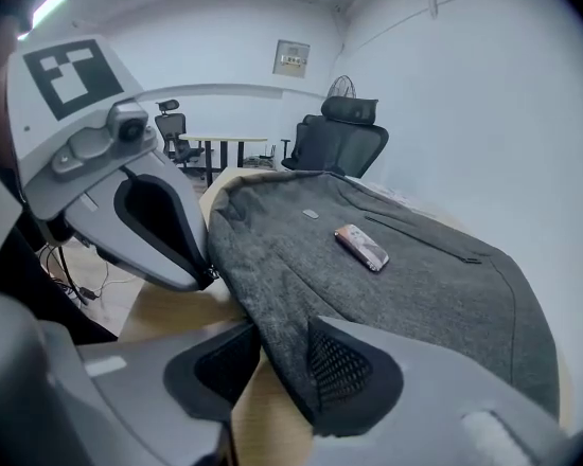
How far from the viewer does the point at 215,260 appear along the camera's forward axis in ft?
0.38

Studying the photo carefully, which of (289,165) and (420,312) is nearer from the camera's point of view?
(420,312)

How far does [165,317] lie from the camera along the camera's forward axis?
0.11 m

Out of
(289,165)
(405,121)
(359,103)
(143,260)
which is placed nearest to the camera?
(143,260)

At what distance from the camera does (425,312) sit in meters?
0.12

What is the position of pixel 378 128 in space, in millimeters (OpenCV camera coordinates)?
(434, -516, 667)

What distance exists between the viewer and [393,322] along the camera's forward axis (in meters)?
0.11

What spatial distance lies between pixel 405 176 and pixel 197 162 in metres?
2.71

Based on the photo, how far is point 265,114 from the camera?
209.7 cm

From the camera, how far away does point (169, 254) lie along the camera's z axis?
9.1 centimetres

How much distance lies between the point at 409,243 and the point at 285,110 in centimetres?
267.1

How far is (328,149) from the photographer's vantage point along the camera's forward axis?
87.3cm

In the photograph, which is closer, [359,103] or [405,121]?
[359,103]

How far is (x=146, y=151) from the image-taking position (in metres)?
0.09

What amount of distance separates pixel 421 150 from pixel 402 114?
1.158ft

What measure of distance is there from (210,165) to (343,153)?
165.6cm

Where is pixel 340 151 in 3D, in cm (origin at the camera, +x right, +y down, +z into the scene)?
(27.4, -44.8, 82.3)

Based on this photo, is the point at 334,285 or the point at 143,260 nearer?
the point at 143,260

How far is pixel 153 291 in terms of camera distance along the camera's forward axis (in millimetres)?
124

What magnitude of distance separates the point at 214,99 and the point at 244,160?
3.481 ft

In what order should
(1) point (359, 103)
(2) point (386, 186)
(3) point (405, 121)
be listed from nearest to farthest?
(2) point (386, 186) → (1) point (359, 103) → (3) point (405, 121)

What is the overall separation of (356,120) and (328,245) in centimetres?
89.1

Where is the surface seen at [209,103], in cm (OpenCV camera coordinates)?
(-119.0, -194.4, 184.8)
